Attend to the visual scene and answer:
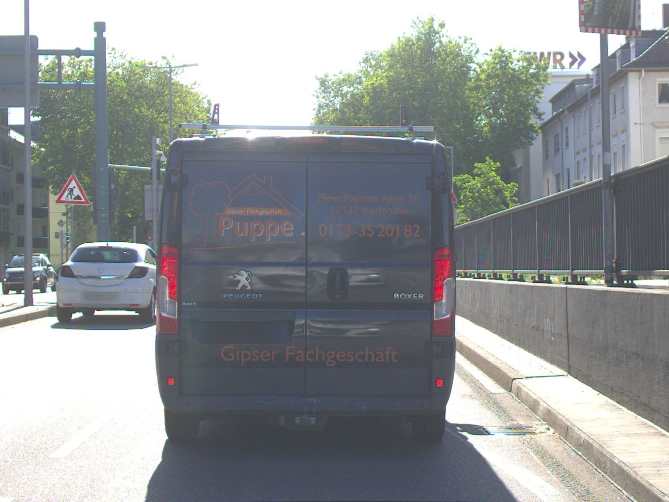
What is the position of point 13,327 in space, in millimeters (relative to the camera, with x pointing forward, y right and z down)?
(23453, -5236, 1238)

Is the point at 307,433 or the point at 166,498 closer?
the point at 166,498

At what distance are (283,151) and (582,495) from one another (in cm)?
290

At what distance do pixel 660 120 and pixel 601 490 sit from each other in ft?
240

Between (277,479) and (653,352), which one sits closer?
(277,479)

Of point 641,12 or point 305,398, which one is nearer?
point 305,398

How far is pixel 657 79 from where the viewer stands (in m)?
79.2

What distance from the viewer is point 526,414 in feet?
40.3

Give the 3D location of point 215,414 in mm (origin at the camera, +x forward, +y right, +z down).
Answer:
(9233, -764, 1044)

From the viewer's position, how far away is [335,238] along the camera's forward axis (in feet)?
30.6

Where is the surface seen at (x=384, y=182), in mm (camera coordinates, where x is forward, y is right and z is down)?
(9353, 330, -447)

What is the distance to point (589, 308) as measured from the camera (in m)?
12.8

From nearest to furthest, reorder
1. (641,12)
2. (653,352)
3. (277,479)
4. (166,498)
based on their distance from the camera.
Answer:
1. (166,498)
2. (277,479)
3. (653,352)
4. (641,12)

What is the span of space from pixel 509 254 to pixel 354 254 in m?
12.8

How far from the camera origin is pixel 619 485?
8.71 meters

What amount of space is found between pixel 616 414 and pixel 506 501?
2.88 m

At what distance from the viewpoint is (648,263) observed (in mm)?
12124

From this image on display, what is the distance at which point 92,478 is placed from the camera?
895 cm

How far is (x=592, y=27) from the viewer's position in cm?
1192

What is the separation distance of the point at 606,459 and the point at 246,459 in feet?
7.90

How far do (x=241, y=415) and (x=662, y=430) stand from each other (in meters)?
3.02

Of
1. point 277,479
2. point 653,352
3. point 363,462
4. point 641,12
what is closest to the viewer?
point 277,479

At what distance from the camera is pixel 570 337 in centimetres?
1396
